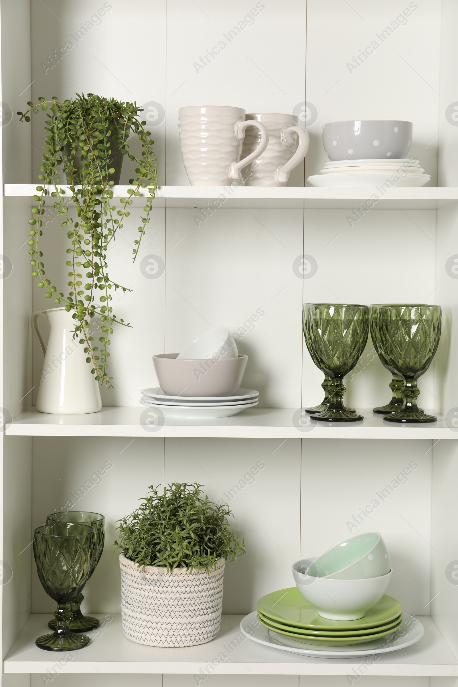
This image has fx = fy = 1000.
From this vantage point, how far off is the white ceramic pitcher?
1.36m.
Give me the range from the camera to the string of pearls plant.
1.28m.
What's the spatial distance between the green glass wine goblet at <64, 576> and the green ceramic plate at <330, 631>?
0.35m.
Between the string of pearls plant at <97, 215> and the surface at <39, 19>, how far is it?
0.34m.
